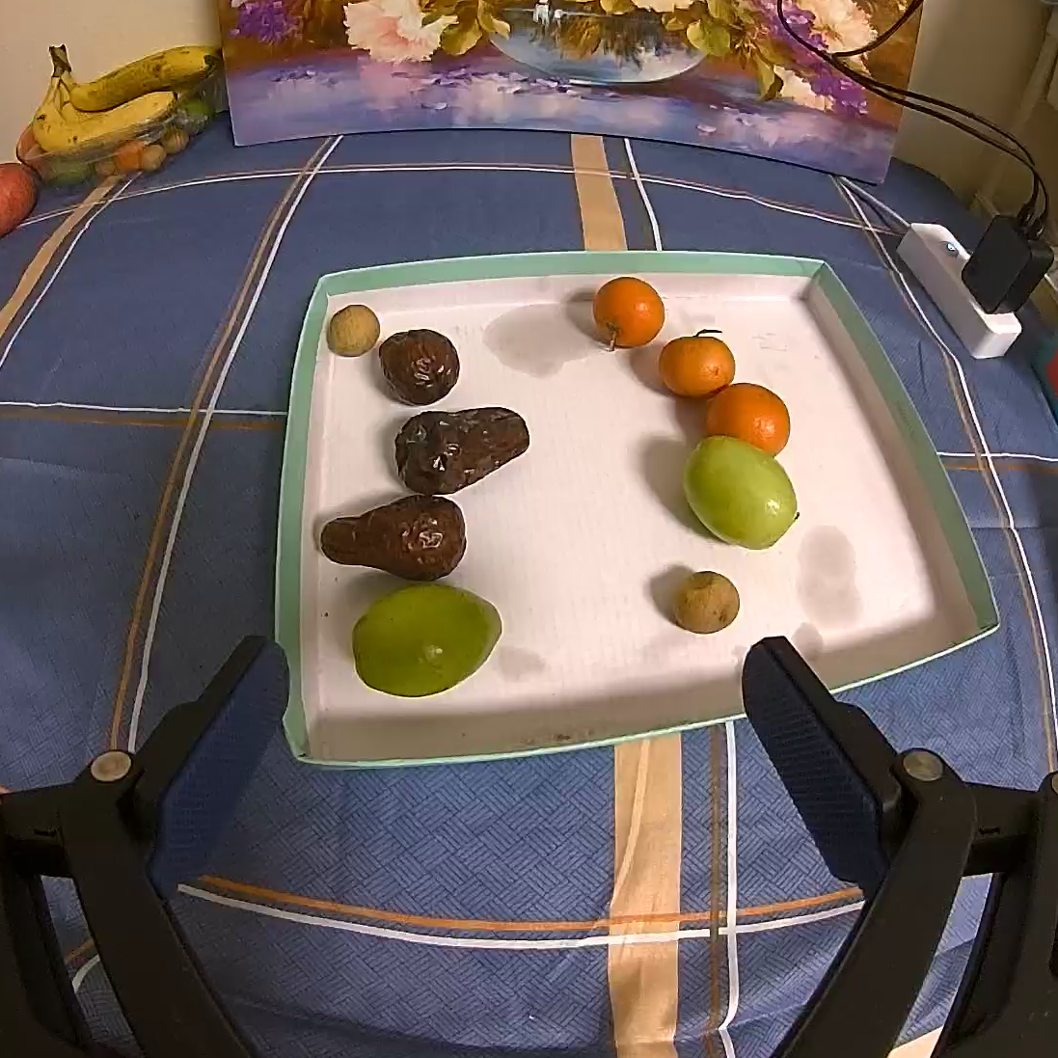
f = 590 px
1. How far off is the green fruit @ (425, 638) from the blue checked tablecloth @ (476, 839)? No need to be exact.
8 centimetres
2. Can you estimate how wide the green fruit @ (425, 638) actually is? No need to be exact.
5 centimetres
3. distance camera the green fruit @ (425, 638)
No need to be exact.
19 centimetres
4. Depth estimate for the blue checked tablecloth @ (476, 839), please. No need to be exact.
18 centimetres
